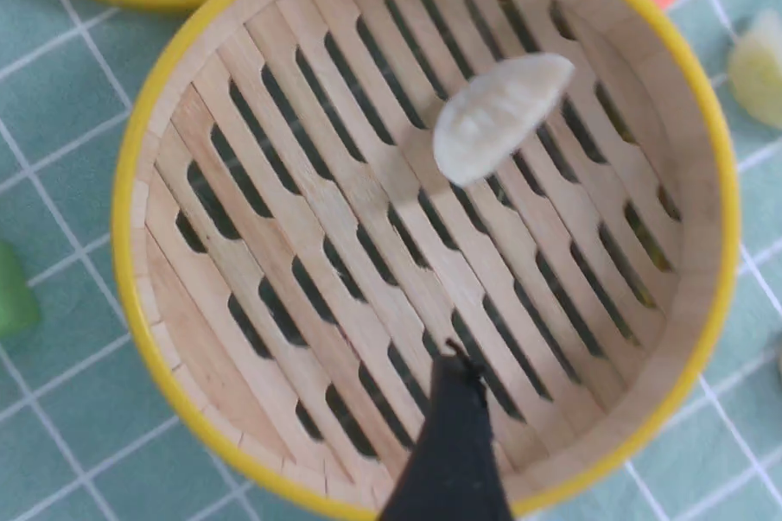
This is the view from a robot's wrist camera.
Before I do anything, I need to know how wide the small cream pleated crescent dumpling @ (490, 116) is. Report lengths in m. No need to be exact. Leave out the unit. 0.03
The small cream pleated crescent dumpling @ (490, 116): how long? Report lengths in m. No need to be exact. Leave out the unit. 0.06
